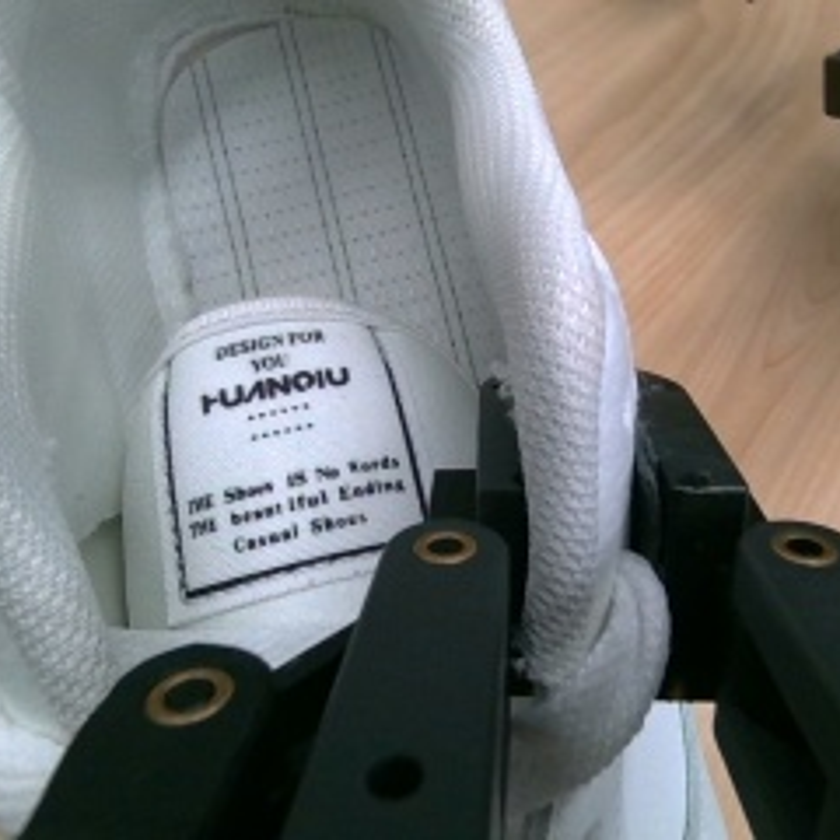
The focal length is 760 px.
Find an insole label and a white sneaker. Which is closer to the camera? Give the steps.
Insole label: pixel (292, 463), depth ≈ 11.3 cm
White sneaker: pixel (239, 239), depth ≈ 15.8 cm
Compare the depths: 11.3 < 15.8
Closer to the camera: insole label
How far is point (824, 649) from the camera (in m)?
0.061
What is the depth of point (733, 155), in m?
0.343
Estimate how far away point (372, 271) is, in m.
0.159
